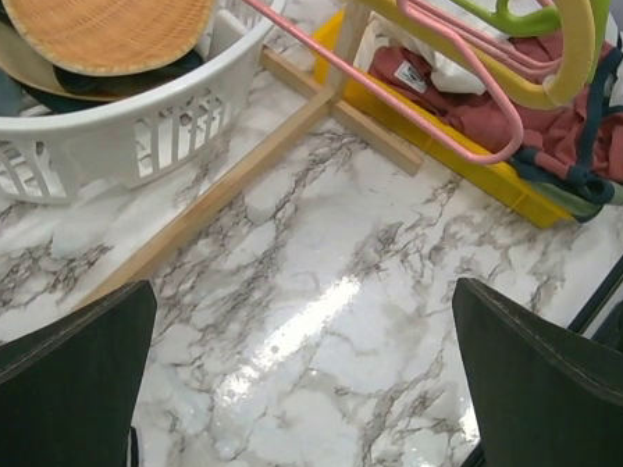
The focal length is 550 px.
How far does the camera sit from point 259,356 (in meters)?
0.513

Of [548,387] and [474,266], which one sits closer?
[548,387]

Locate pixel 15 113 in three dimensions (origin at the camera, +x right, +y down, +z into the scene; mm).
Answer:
(-283, -115, 521)

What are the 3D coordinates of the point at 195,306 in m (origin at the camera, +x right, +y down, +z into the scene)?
(-0.111, 0.070, 0.525)

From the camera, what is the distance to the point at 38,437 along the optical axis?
0.302 ft

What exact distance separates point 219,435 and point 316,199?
0.265m

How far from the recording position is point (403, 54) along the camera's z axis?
25.19 inches

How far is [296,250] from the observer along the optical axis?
57.3 centimetres

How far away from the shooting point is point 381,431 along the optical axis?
1.642 feet

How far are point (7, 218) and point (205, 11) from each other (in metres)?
0.296

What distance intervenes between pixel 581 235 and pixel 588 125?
141 millimetres

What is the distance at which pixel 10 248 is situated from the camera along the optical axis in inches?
20.46

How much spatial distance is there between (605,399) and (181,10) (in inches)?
24.59

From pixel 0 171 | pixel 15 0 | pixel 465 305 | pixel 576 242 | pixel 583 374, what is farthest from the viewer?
pixel 576 242

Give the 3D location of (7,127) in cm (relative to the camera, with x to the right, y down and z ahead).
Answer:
(-22.1, -7.7, 39.6)

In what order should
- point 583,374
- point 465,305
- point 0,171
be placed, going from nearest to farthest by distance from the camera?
point 583,374
point 465,305
point 0,171

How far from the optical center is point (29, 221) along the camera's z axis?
0.536 m

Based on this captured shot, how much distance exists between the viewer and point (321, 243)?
58.2 centimetres

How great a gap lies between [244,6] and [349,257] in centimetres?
31.3

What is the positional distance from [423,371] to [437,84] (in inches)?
12.36

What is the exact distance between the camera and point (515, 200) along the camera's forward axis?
62.7cm

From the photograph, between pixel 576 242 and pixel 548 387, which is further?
pixel 576 242
